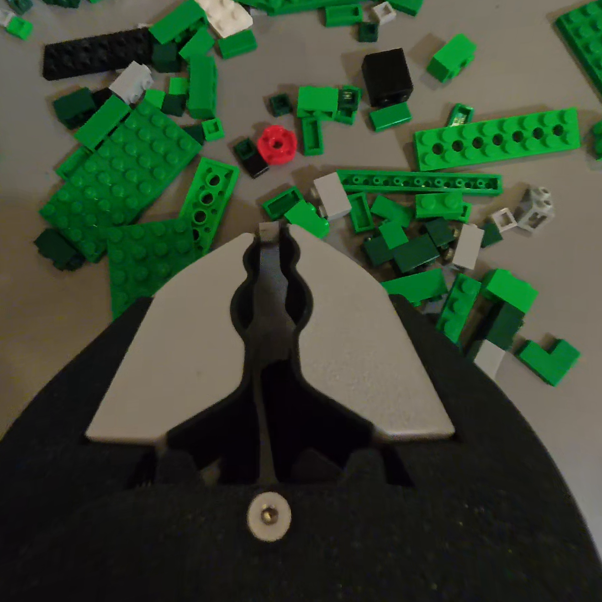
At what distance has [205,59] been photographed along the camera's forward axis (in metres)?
0.14

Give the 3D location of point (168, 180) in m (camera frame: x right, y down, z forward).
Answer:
(-0.054, -0.050, 0.140)

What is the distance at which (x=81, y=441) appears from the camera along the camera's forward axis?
6.3 cm

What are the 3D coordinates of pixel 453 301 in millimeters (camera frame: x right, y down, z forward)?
(53, -2, 136)

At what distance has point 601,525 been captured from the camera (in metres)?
0.14

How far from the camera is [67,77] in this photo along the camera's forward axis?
0.15 metres

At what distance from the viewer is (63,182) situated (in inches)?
5.63

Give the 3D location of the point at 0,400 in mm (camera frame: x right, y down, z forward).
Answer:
(-115, 37, 137)

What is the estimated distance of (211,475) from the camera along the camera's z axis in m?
0.14

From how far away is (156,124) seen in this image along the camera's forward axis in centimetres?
13.8

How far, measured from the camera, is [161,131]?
140 mm

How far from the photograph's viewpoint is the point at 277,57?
0.15 metres
